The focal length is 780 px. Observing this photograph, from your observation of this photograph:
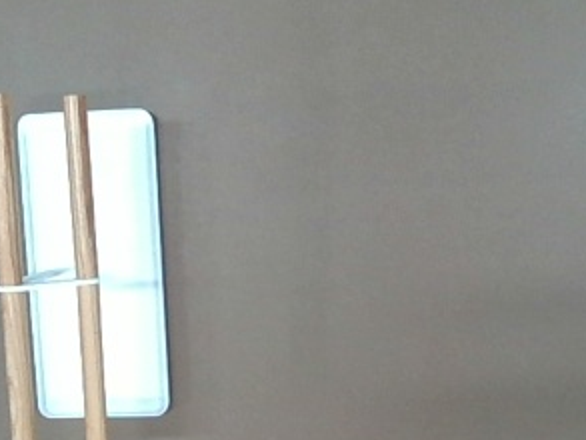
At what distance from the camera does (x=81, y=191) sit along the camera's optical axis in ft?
1.654

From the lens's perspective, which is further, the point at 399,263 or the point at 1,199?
the point at 399,263

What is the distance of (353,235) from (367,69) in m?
0.125

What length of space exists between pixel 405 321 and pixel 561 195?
15.2cm

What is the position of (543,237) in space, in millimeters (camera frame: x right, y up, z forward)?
(191, -14, 597)

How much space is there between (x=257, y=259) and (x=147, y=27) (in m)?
0.195

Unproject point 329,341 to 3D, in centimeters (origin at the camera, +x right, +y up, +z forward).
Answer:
(2.8, -9.6, 60.4)

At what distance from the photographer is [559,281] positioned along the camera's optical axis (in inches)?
23.50

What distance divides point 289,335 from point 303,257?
0.062m

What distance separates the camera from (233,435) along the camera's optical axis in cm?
60.8

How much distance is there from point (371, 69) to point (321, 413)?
26.8cm

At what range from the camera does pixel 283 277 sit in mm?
605

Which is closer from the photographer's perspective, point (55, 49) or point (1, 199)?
point (1, 199)

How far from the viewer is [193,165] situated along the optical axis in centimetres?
60.7

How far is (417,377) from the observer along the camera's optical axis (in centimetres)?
60.1

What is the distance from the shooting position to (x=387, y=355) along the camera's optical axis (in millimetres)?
602

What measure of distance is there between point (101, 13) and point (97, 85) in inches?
2.12

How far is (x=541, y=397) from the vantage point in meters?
0.598

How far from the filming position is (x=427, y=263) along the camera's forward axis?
601mm

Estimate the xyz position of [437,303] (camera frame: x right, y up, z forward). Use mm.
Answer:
(112, -65, 601)
